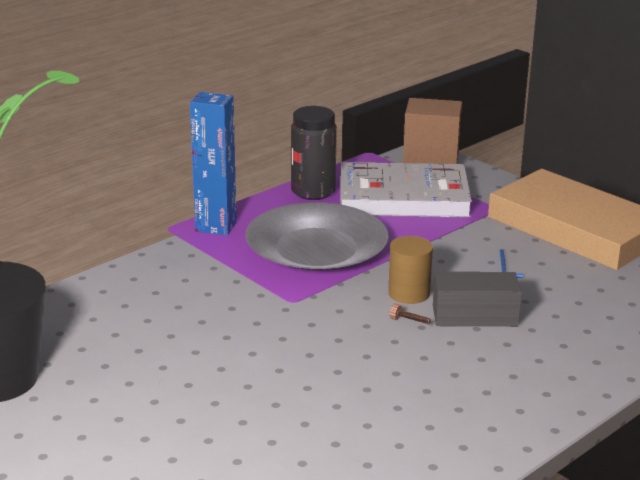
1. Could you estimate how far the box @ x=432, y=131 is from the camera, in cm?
From the look of it, the box @ x=432, y=131 is 180 centimeters from the camera.
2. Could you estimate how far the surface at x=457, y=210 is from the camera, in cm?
From the look of it, the surface at x=457, y=210 is 170 centimeters from the camera.
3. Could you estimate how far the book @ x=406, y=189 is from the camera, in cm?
From the look of it, the book @ x=406, y=189 is 172 centimeters from the camera.
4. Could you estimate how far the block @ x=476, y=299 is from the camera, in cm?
From the look of it, the block @ x=476, y=299 is 144 centimeters from the camera.
